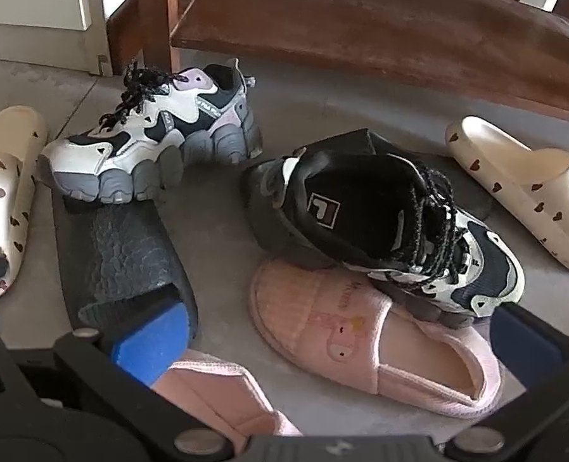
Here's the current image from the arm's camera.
For my depth test, please say which of pixel 452,286 and pixel 59,100 is the farther object. Answer: pixel 59,100
For my depth test, please say which of pixel 66,269 and pixel 16,125 is the farther object. Answer: pixel 16,125
For my depth test, please say which of pixel 188,133 and pixel 467,58 is the farther object. Answer: pixel 467,58
What depth does the camera see pixel 235,405 at in centimetres? Answer: roughly 29.6 cm
How far is it from pixel 59,100 over to pixel 452,286 in centimetres? Answer: roughly 47.7 cm
